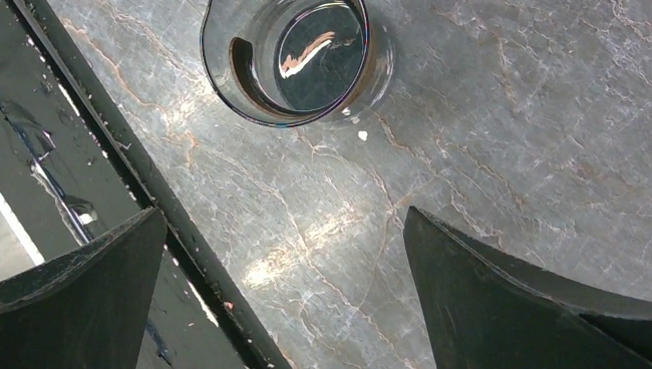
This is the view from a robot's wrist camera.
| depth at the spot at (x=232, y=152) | 32.4 centimetres |
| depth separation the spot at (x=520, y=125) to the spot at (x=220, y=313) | 6.9 centimetres |
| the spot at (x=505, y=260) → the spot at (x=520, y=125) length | 21.0 centimetres |
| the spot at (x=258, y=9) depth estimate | 20.7 centimetres |
